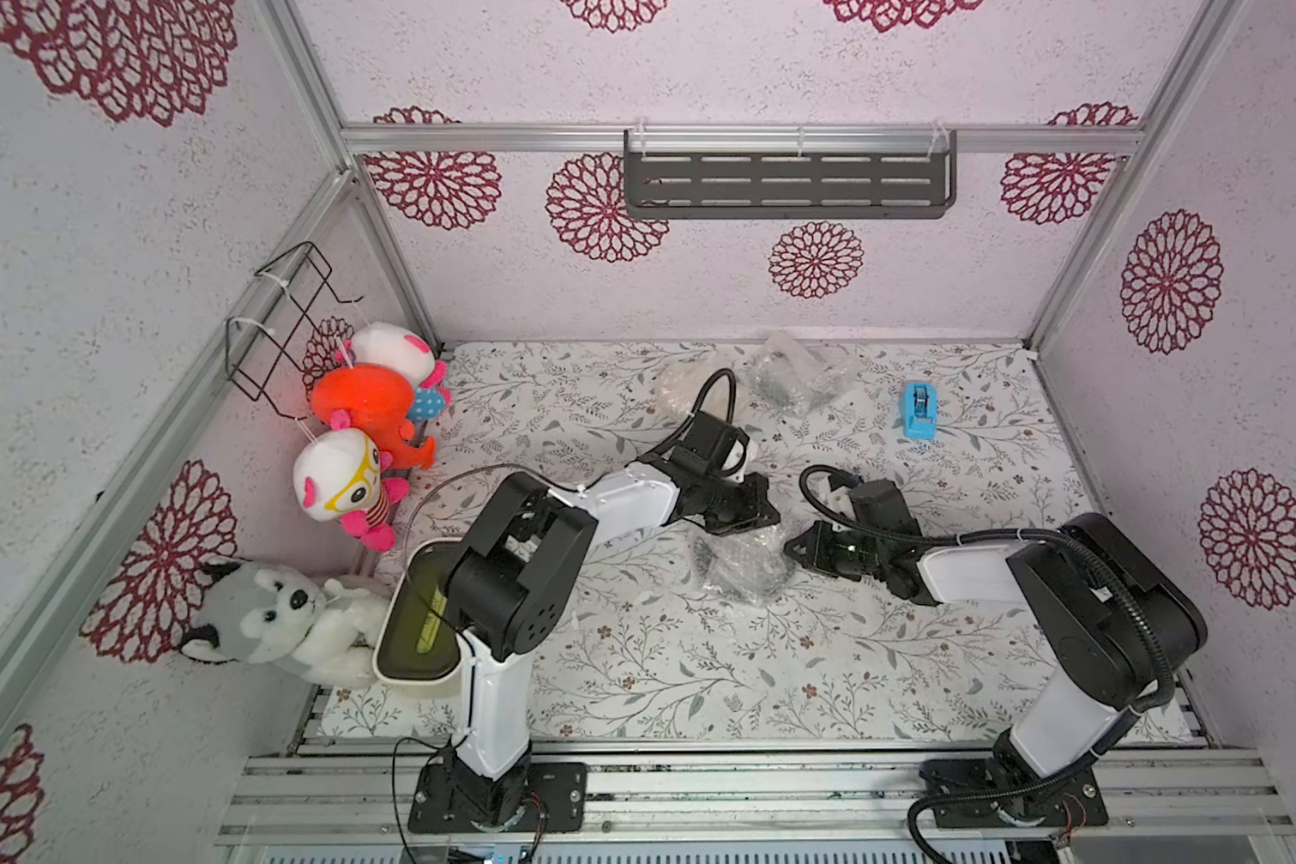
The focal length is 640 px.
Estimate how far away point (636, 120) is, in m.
0.93
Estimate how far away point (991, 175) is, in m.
1.02
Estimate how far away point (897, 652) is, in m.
0.87
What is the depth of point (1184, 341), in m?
0.91
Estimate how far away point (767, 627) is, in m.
0.89
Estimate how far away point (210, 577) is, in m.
0.72
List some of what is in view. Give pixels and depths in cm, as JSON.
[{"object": "blue tape dispenser", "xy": [920, 401], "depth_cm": 109.8}, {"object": "grey husky plush toy", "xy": [328, 633], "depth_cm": 77.9}, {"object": "red orange plush toy", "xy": [370, 399], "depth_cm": 90.4}, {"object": "white plush doll yellow glasses", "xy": [338, 475], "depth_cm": 81.6}, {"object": "white pink plush toy", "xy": [399, 348], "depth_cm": 96.3}]
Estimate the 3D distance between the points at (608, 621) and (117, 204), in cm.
71.2
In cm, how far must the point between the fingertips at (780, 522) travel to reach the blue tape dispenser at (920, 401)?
35.5
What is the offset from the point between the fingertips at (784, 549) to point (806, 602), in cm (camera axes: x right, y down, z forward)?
2.7, 6.8, -3.7
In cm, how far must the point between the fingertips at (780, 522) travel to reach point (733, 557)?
8.8
